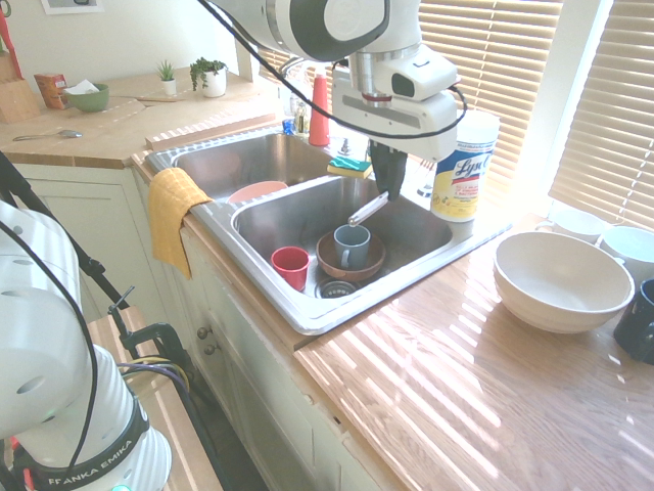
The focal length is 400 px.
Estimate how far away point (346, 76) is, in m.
0.532
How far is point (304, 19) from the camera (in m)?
0.362
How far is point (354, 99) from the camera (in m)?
0.545
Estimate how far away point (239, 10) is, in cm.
42.8
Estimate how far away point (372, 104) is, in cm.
52.3
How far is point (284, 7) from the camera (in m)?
0.369
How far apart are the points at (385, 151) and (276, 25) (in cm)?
23.3
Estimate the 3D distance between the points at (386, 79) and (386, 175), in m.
0.162
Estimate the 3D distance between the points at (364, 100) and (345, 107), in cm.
4.0
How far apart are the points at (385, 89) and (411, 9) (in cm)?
8.2
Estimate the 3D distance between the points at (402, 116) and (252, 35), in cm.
19.4
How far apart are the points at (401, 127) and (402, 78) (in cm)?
7.1
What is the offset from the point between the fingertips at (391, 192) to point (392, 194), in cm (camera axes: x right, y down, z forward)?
-0.1, 0.5, -1.6
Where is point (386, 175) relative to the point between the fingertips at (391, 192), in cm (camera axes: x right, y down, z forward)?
-1.1, -2.3, -2.2
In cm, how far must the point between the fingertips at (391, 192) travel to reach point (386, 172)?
3.8
